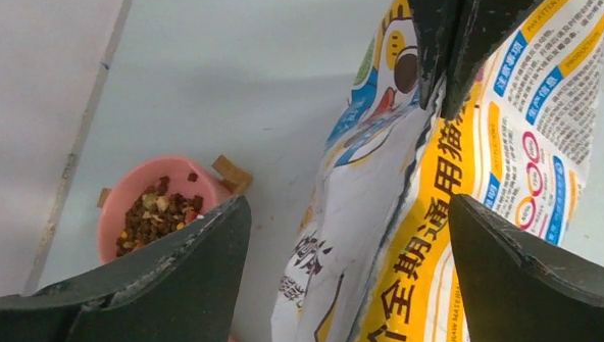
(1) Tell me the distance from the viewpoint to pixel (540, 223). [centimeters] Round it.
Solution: About 22cm from the camera.
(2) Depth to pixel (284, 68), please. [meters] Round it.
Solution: About 0.49m.
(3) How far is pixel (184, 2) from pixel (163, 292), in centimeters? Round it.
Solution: Looks like 57cm.
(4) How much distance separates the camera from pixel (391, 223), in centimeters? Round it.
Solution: Its depth is about 14cm.
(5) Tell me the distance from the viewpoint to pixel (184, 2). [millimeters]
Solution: 582mm or so.
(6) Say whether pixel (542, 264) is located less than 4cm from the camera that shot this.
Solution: no
